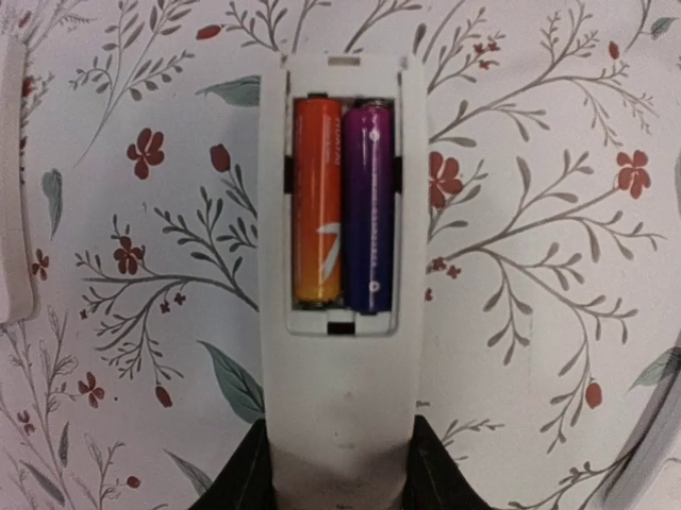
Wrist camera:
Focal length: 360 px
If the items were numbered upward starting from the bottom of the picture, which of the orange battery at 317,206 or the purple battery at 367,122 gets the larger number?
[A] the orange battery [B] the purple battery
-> [B] the purple battery
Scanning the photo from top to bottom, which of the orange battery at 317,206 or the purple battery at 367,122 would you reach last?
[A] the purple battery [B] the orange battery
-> [B] the orange battery
